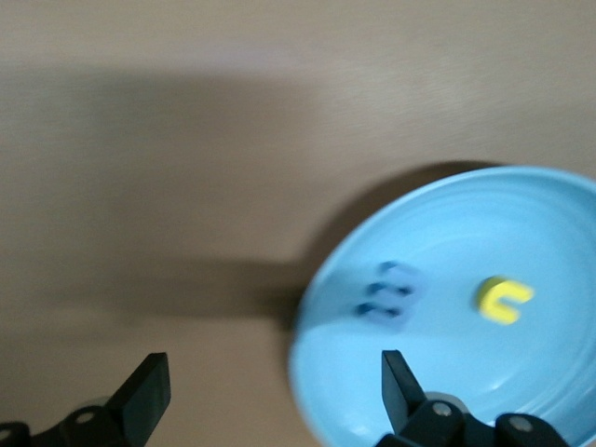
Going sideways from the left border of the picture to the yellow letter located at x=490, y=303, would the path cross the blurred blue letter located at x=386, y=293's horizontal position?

yes

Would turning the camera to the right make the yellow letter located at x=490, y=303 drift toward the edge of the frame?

no

